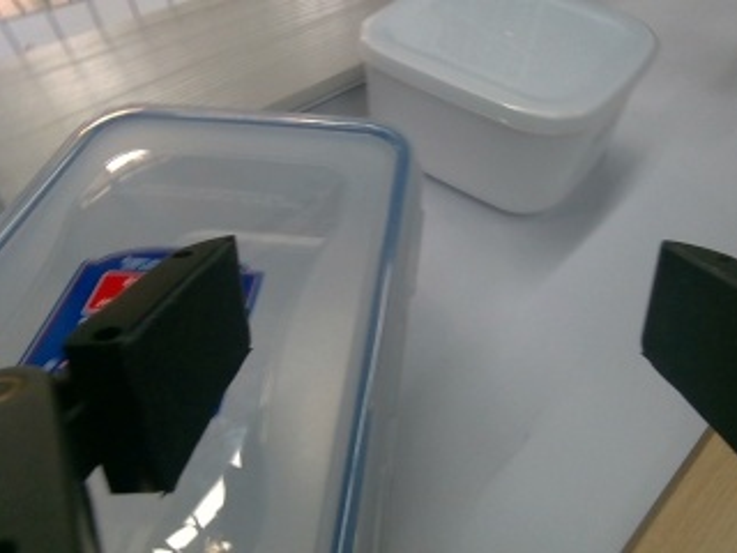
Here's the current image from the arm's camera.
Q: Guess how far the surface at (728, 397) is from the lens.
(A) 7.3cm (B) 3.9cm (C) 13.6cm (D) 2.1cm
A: (A)
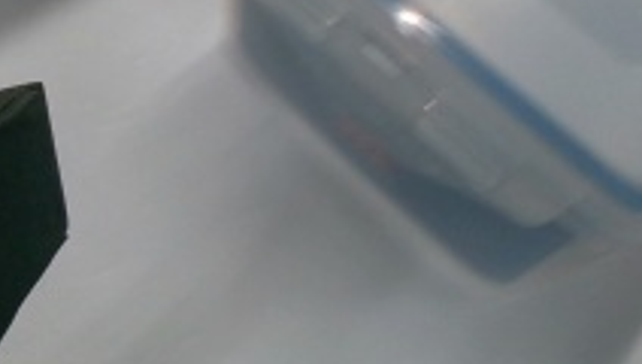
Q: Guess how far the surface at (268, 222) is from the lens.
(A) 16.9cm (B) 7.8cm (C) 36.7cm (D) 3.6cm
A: (A)
